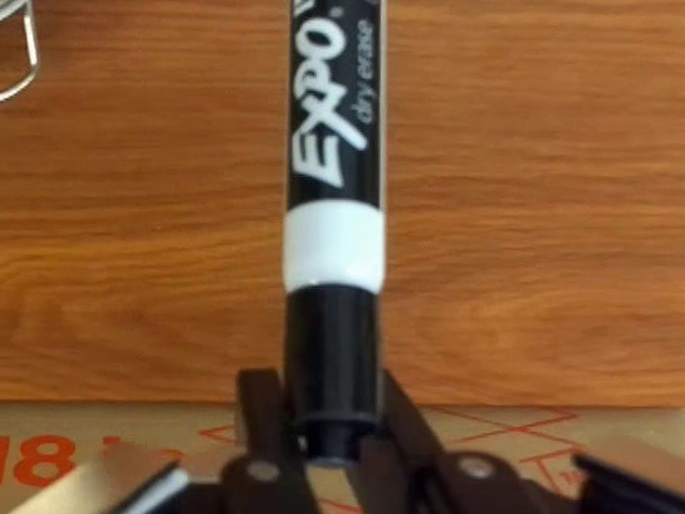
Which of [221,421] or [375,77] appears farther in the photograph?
[221,421]

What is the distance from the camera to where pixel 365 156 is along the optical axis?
17.0 cm

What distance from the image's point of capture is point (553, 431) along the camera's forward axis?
376 mm

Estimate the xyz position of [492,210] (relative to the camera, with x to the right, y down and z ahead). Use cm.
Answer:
(5.3, -1.6, 35.6)

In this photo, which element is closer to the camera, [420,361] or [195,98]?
[195,98]

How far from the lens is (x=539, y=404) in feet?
1.281

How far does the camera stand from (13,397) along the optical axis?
13.79 inches

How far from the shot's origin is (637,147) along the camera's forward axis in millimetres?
357

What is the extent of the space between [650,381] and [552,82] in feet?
0.432

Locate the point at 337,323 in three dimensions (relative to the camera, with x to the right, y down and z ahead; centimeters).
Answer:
(-0.1, 1.1, 16.0)

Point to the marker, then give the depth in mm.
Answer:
(337, 74), 171 mm

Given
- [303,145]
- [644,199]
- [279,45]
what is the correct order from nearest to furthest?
[303,145] < [279,45] < [644,199]

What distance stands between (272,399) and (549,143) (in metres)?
0.218

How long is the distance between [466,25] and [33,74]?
146 millimetres

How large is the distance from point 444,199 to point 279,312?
73mm

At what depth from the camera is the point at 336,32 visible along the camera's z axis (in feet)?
0.568

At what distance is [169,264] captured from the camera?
34.1cm

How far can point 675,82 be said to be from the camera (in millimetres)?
350
